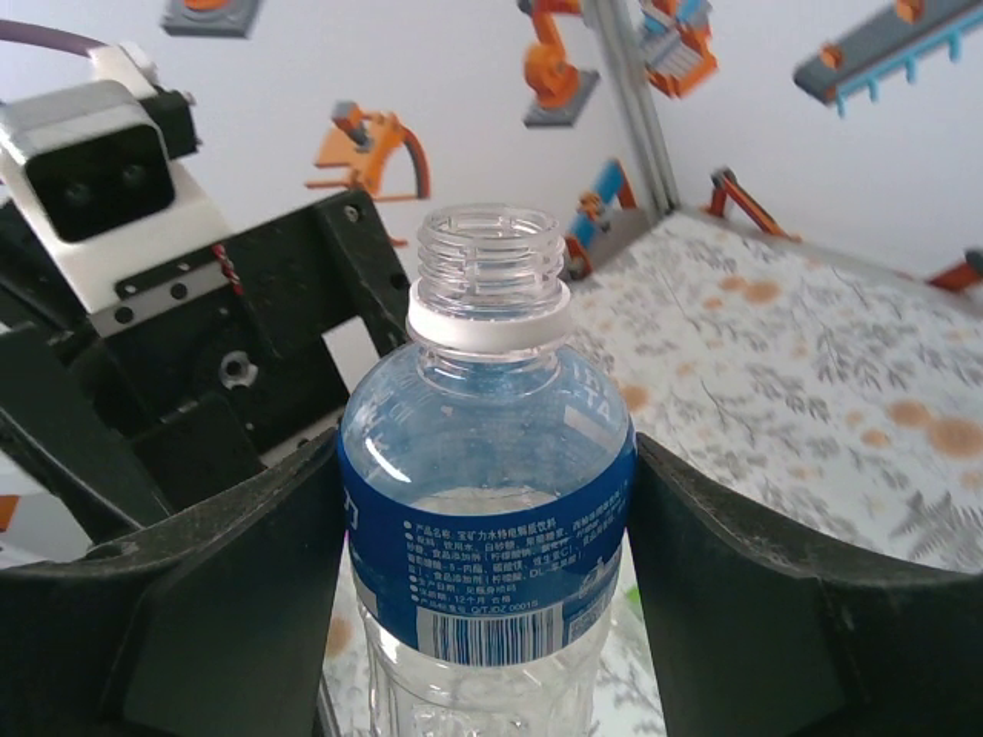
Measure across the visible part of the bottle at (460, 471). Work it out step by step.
Real span ~ 5.7 cm
Edge pixels: (343, 471), (633, 471)
Apparent span = 633 - 343 = 290 px
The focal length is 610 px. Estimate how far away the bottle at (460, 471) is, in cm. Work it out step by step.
Distance from the camera = focal length * real span / apparent span = 610 * 5.7 / 290 = 12.0 cm
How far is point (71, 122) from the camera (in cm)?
18.3
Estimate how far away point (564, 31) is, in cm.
76.3
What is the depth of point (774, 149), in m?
0.705
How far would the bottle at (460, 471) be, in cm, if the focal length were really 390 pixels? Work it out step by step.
Distance from the camera = focal length * real span / apparent span = 390 * 5.7 / 290 = 7.7 cm
